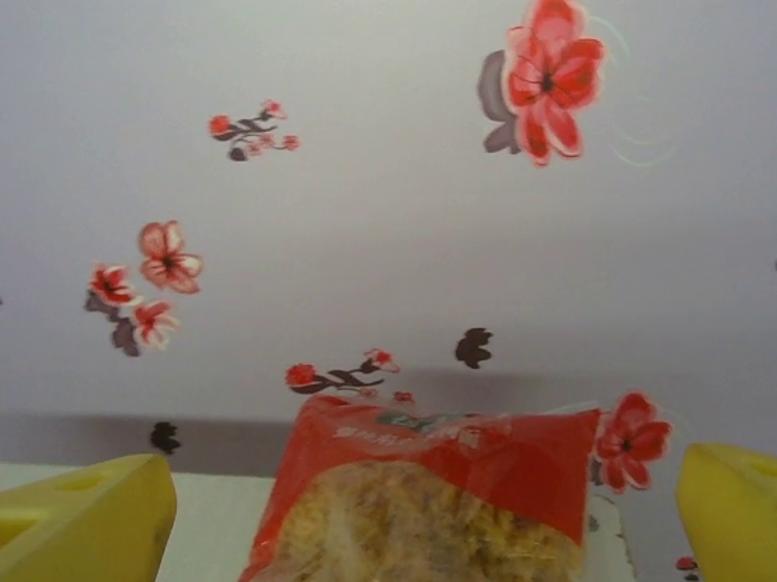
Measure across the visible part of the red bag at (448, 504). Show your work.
Actual span: about 15.2 cm
Opposite edges: (270, 495), (585, 511)
Span in the image = sqrt((585 - 270)^2 + (511 - 495)^2) = 315 px
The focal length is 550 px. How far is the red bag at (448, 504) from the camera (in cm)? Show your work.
Depth = focal length * actual span / span in the image = 550 * 15.2 / 315 = 26.5 cm
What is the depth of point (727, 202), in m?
0.410
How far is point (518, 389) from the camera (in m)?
0.495
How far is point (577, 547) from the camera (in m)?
0.234
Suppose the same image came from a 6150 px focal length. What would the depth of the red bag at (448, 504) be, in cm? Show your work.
Depth = focal length * actual span / span in the image = 6150 * 15.2 / 315 = 296.8 cm
